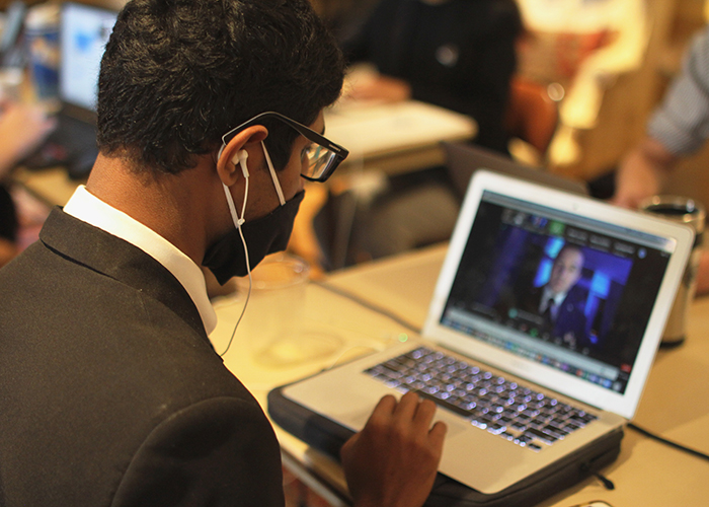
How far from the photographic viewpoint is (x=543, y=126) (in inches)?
90.6

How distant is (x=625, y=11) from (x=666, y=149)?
2605 millimetres

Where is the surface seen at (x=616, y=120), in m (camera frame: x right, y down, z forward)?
(1.31, -0.67, 3.41)

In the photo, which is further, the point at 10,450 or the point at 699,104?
the point at 699,104

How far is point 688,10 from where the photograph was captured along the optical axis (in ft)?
12.6

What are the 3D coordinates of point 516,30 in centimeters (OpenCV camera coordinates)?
(62, -86, 263)

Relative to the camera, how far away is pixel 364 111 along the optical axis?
98.4 inches

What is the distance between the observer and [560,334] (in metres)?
0.95

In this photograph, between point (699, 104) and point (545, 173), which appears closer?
point (545, 173)

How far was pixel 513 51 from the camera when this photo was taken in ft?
8.62

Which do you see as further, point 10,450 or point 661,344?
point 661,344

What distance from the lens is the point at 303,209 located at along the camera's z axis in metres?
3.12

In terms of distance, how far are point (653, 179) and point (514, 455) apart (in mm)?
1191

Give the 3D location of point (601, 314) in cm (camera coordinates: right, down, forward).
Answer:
(33, 8, 92)

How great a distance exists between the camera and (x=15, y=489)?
59cm

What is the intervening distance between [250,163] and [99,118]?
16 centimetres

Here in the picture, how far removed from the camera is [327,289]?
1348 mm

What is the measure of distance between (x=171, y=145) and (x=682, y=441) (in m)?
0.73

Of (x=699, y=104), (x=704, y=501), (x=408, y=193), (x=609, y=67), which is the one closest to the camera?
(x=704, y=501)

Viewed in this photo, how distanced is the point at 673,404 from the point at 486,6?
2.05 m

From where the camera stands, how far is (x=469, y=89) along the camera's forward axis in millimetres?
2711

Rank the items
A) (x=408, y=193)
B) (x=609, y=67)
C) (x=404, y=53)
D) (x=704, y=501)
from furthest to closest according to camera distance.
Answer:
1. (x=609, y=67)
2. (x=404, y=53)
3. (x=408, y=193)
4. (x=704, y=501)

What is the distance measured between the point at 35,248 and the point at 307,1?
0.38m
